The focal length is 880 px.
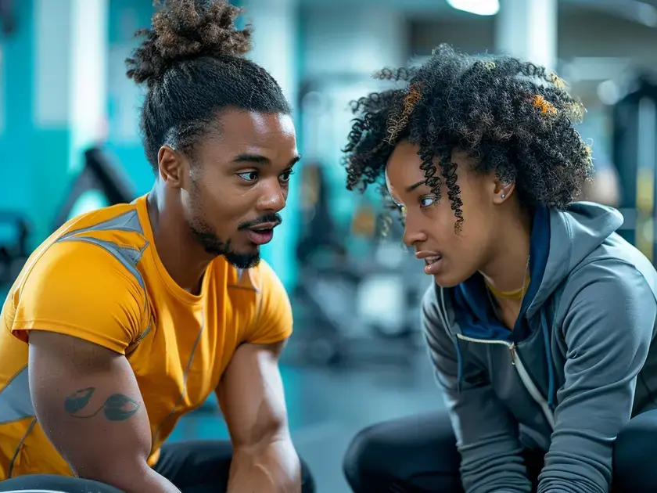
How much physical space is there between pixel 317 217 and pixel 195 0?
4.79 meters

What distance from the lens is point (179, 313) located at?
1.48 meters

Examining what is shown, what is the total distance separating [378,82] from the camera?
7.10m

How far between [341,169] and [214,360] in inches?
281

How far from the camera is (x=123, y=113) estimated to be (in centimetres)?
660

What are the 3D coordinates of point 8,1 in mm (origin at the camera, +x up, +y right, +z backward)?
(1562, -2047, -5603)

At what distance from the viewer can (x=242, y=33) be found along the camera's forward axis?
159cm

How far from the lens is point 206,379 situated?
5.14 feet

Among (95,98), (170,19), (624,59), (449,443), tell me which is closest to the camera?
(170,19)

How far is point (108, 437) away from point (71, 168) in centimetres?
430

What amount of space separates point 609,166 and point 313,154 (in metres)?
2.17

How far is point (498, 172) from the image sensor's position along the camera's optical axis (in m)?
1.53

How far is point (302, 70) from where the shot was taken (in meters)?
8.25

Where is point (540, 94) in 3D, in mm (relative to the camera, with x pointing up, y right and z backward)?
(267, 373, -1562)

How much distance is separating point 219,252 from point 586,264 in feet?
2.03

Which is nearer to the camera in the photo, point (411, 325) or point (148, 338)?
point (148, 338)

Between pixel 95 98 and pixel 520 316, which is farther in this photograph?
pixel 95 98

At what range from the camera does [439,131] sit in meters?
1.52

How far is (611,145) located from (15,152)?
14.2ft

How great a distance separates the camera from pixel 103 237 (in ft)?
4.58

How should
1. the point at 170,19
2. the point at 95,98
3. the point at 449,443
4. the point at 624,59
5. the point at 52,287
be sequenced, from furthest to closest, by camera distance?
1. the point at 624,59
2. the point at 95,98
3. the point at 449,443
4. the point at 170,19
5. the point at 52,287

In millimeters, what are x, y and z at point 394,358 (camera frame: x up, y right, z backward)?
(-722, 425, -5699)

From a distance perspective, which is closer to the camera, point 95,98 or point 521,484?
point 521,484
